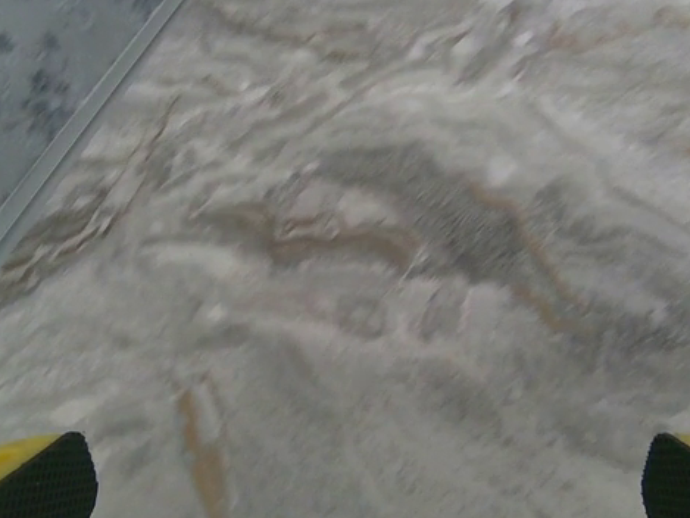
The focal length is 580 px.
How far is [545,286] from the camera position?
18.3 cm

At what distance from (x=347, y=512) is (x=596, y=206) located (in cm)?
12.8

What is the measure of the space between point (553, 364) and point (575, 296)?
2.4cm

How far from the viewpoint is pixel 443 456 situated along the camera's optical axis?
6.34 inches

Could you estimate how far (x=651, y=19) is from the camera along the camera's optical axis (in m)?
0.240

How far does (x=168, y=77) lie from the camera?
0.917 feet

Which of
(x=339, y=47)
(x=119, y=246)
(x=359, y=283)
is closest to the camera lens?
(x=359, y=283)

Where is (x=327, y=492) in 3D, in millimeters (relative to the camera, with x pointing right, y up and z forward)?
(-5, -65, 162)

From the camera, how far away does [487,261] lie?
0.192 metres

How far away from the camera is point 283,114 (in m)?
0.250

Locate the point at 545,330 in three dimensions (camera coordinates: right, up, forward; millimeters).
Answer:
(61, -22, 175)

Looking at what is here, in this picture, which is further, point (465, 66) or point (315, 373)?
point (465, 66)

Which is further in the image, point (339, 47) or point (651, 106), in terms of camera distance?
point (339, 47)

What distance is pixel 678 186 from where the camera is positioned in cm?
19.4

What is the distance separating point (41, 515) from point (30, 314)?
0.504ft

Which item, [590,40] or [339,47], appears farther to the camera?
[339,47]

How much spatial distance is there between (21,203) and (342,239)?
21.1 centimetres

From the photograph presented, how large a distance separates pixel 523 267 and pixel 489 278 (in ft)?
0.039

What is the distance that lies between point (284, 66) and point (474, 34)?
0.087 m

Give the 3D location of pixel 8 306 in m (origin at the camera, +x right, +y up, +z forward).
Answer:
(-0.127, -0.018, 0.220)

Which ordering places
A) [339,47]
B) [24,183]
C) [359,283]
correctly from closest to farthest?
[359,283] → [339,47] → [24,183]

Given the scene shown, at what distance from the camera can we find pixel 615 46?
23.6 cm

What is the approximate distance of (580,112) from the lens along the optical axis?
22.0 cm
